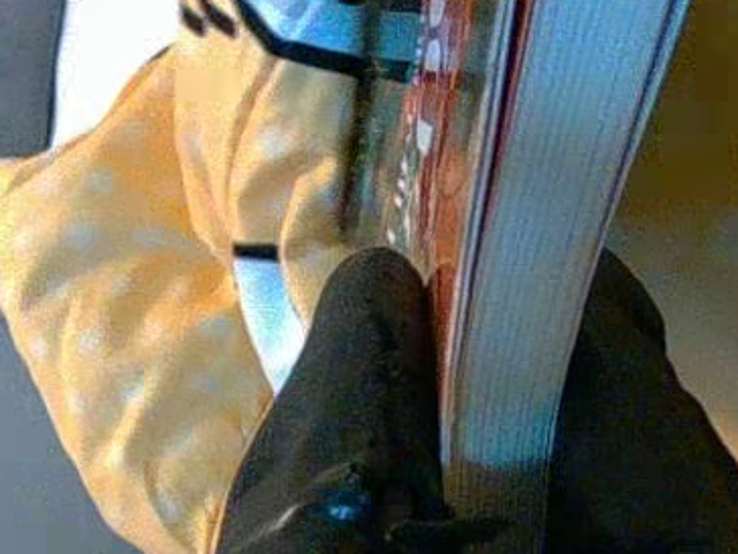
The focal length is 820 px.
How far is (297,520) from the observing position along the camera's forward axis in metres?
0.06

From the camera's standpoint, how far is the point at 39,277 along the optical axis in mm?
362

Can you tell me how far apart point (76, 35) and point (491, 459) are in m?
1.08

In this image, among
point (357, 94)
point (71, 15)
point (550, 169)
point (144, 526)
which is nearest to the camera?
point (550, 169)

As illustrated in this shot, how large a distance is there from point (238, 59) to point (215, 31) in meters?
0.01

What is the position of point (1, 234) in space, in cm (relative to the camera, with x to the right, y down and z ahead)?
(-16.6, -2.0, 37.6)

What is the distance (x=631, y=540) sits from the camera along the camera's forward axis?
5.9 cm

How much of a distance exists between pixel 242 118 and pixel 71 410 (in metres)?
0.17

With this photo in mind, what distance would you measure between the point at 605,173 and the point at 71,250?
1.105ft

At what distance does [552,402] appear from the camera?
0.07 m

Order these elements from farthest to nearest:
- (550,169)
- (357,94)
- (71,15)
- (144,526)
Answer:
(71,15) > (144,526) > (357,94) > (550,169)

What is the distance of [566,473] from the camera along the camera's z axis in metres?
0.06

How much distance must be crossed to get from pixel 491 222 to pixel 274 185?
192 millimetres

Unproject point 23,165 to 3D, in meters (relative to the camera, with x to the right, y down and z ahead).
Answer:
(-0.164, -0.053, 0.393)

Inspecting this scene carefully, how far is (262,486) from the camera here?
0.06m

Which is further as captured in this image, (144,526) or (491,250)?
(144,526)

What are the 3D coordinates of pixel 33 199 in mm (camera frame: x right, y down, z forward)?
(-152, -35, 377)

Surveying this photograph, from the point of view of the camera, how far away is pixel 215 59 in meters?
0.26

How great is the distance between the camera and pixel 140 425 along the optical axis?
341mm

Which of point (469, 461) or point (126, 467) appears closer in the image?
point (469, 461)

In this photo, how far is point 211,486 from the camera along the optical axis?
0.34m

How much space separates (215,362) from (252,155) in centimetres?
12.1

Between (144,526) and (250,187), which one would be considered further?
(144,526)
